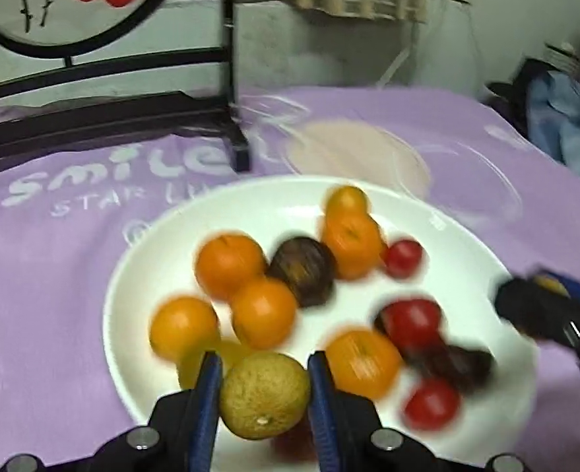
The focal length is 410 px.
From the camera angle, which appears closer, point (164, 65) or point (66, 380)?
point (66, 380)

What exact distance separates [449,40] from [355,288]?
1.160 metres

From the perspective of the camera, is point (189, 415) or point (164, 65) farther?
point (164, 65)

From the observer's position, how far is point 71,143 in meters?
0.400

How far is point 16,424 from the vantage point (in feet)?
0.543

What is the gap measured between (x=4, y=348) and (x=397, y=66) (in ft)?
3.776

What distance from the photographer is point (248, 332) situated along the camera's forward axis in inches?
8.13

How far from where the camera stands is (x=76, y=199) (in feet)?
1.066

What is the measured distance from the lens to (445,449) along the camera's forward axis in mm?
171

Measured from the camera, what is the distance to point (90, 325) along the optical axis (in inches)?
8.97

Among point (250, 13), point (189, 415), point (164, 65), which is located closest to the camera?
point (189, 415)

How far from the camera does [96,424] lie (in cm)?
17.7

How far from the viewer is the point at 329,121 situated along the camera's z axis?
0.482m

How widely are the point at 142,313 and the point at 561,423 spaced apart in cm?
26.8

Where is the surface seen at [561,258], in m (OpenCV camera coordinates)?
(0.251, 0.017, 0.313)

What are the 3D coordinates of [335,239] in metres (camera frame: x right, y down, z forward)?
(0.029, 0.002, 0.257)

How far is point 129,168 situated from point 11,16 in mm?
224

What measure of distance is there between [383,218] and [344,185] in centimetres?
4.3

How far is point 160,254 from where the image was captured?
0.255 m

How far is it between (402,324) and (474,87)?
1309mm

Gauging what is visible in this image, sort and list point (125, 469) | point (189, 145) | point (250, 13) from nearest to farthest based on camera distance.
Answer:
point (125, 469)
point (189, 145)
point (250, 13)

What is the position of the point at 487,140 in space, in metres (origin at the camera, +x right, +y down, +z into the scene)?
(0.262, -0.128, 0.484)

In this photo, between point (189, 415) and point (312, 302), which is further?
point (312, 302)
